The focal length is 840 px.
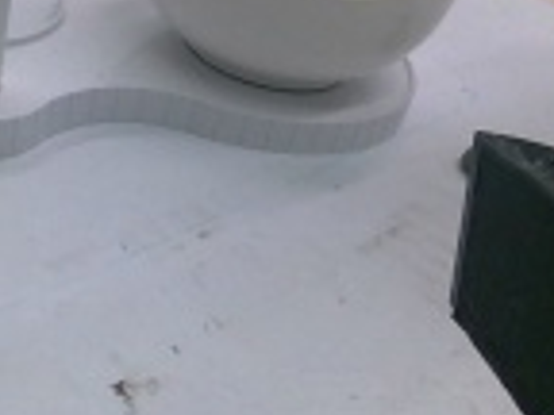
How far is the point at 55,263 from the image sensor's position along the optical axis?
0.246 metres

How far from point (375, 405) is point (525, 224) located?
5.95 inches

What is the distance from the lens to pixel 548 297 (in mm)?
96

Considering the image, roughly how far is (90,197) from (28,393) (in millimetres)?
88

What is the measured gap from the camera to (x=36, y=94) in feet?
0.965

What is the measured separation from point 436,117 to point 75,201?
0.663 ft

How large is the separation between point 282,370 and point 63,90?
136 millimetres

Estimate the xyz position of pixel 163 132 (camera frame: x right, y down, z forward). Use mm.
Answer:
(-45, -29, 324)

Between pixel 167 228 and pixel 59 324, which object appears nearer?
pixel 59 324

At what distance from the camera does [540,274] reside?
0.098 meters

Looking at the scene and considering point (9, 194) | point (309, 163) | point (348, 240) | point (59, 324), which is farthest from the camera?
point (309, 163)

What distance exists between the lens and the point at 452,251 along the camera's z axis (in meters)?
0.320

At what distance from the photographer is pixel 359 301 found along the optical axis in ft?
0.913

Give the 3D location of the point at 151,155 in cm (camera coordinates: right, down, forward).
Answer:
(-4.7, -1.9, 30.9)

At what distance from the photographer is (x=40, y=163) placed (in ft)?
0.933

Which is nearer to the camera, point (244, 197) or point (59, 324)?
point (59, 324)

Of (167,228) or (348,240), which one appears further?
(348,240)

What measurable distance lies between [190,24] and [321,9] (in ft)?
0.182

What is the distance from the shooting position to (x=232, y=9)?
1.023 feet

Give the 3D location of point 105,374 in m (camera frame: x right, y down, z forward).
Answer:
(-0.046, 0.044, 0.218)

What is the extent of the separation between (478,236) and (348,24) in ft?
0.685

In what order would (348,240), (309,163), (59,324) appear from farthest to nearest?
(309,163)
(348,240)
(59,324)

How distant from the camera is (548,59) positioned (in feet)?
1.717
